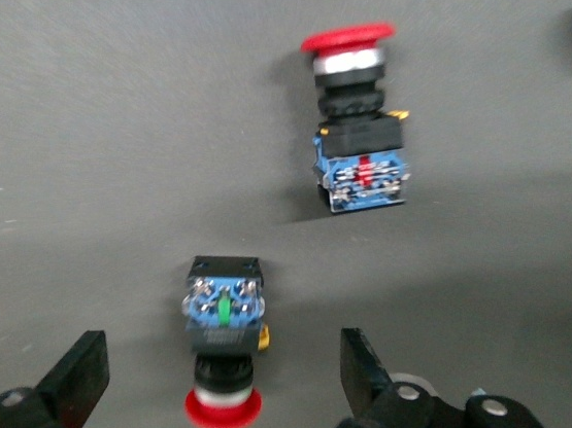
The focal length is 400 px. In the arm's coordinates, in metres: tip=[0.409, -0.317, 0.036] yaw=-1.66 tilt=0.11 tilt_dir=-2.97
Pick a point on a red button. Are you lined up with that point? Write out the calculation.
Red button: pixel (224, 340)
Where the gripper would land: (226, 334)
Offset right in the picture ≈ -0.002 m
Offset up in the picture ≈ -0.003 m
Picture right, in the arm's axes = (cos(yaw), sin(yaw)) = (cos(-1.66), sin(-1.66)) = (-0.089, -0.996)
Picture up, in the arm's axes = (-sin(yaw), cos(yaw)) = (0.996, -0.089)
Move = offset right × picture right + offset up × picture up = -0.002 × (-0.089, -0.996) + (-0.003) × (0.996, -0.089) = (-0.003, 0.002) m
Goal = tip + move = (0.409, -0.317) + (-0.003, 0.002) = (0.406, -0.315) m
Length of the move = √((-0.003)² + 0.002²) = 0.004 m
Lined up (within 0.02 m)? 0.004 < 0.02, so yes
